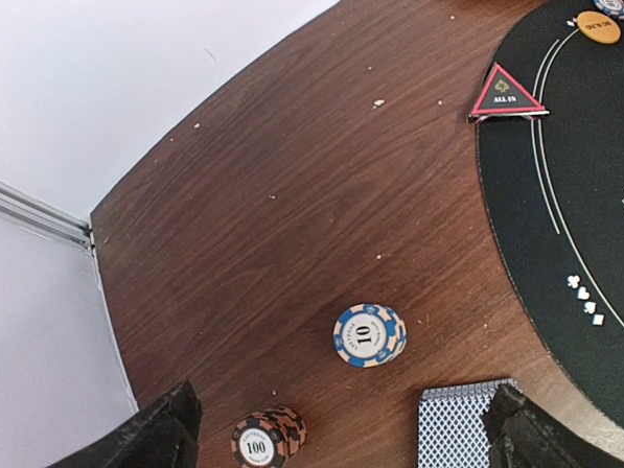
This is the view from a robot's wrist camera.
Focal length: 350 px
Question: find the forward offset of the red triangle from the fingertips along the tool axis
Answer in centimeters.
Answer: 20.7

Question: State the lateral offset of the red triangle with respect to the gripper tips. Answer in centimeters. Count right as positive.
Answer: 14.5

